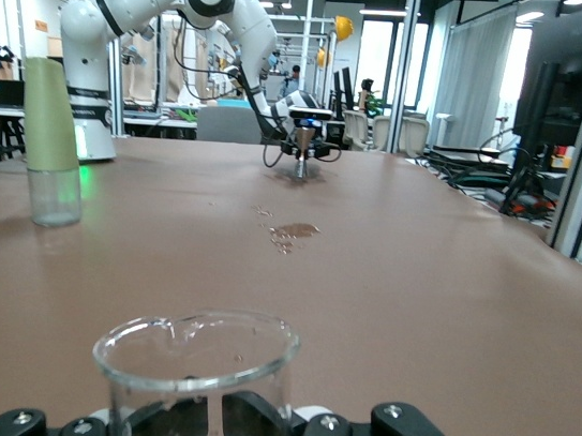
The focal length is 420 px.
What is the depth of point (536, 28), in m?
1.160
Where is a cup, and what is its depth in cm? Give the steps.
Pixel: (200, 412)
Endpoints: (110, 399), (287, 399)
Span in the image = 287 - 110 = 177 px
True span ≈ 4.6 cm
Distance from the camera = focal length × true span / span in the image = 420 × 4.6 / 177 = 10.9 cm
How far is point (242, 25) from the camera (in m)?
1.036
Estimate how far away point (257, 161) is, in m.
1.311
